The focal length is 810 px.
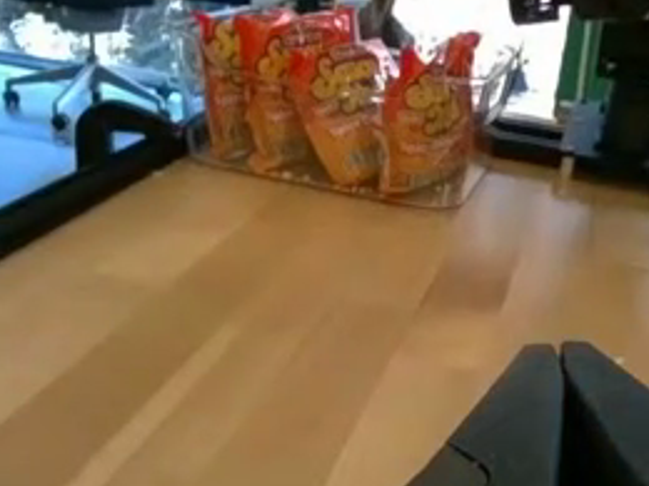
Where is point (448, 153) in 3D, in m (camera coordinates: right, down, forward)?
(0.098, -0.070, 0.626)

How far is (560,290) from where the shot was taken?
51.2 centimetres

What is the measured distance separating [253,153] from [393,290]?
215 mm

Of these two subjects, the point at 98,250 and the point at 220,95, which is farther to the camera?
the point at 220,95

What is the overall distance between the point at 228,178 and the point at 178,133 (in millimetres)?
62

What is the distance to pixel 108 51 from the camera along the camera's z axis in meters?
3.618

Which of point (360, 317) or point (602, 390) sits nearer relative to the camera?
point (602, 390)

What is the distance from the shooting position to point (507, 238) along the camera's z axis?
586 millimetres

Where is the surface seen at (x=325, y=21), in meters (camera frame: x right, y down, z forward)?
(0.004, -0.184, 0.679)

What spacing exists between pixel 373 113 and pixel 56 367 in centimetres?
30.8

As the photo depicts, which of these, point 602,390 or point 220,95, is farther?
point 220,95

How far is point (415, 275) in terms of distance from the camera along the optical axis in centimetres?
52.4

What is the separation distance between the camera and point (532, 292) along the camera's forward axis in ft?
1.665

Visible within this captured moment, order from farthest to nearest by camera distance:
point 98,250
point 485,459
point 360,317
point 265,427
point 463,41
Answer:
point 463,41, point 98,250, point 360,317, point 265,427, point 485,459

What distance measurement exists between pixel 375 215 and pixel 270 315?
0.164 m

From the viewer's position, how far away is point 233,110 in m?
0.663

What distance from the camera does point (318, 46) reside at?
0.649 meters

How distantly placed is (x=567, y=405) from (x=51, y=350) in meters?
0.388

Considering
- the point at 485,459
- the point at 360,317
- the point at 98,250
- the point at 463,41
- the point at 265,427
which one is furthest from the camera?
the point at 463,41

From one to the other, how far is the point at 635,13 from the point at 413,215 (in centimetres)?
21.7

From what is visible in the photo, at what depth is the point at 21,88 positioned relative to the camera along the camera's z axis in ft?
12.093

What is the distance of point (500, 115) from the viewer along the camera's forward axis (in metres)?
0.778

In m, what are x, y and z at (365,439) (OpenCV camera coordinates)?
(0.020, 0.091, 0.376)
